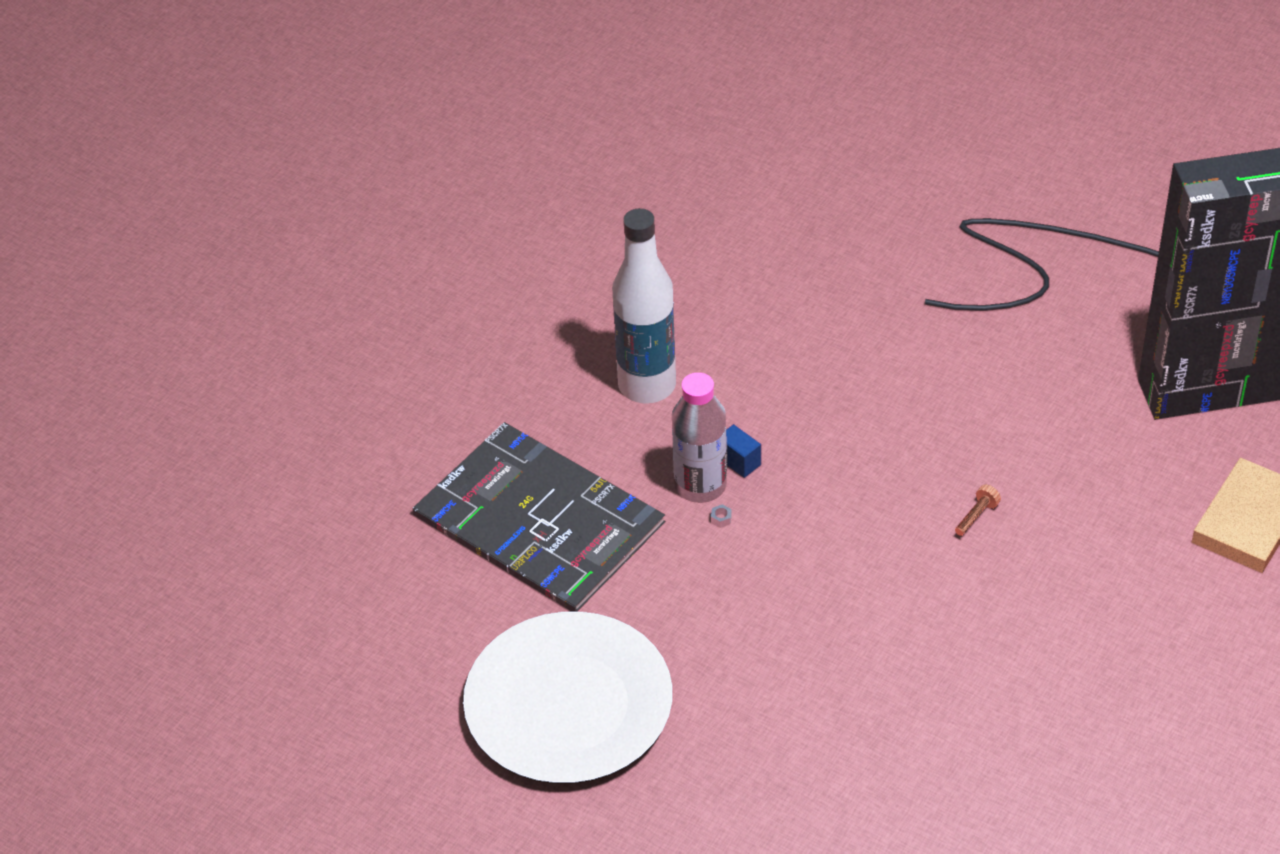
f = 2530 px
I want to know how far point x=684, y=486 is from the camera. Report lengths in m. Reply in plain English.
About 2.5 m.

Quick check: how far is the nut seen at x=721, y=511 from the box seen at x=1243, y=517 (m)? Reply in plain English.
I'd say 0.5 m.

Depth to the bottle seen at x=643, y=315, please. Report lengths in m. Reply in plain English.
2.5 m or so.

